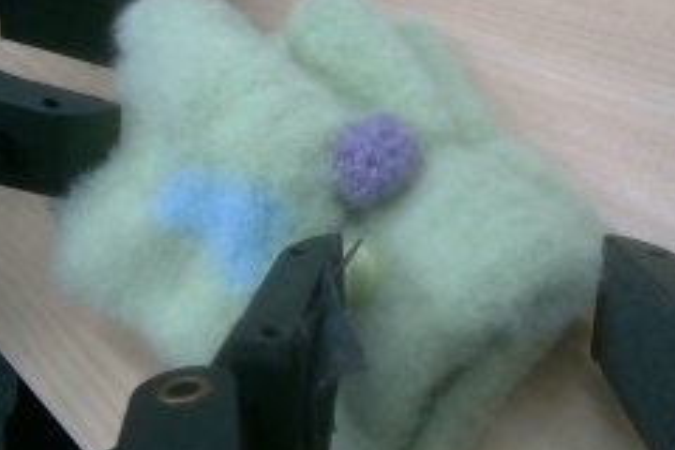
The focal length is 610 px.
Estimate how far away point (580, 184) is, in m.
0.13
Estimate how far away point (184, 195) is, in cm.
10.6
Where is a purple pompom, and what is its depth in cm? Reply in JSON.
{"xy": [372, 156], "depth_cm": 9.5}
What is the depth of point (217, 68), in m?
0.10
